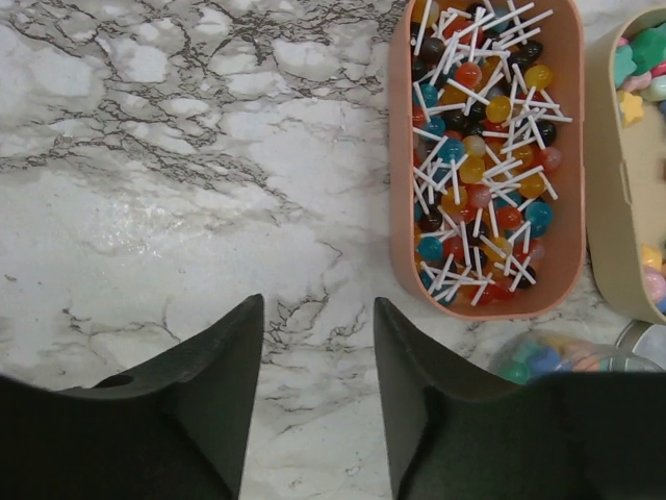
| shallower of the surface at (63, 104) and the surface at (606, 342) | the surface at (63, 104) |
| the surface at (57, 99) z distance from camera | 223 mm |
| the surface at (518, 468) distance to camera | 42 mm |
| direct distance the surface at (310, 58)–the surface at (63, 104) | 141 mm |
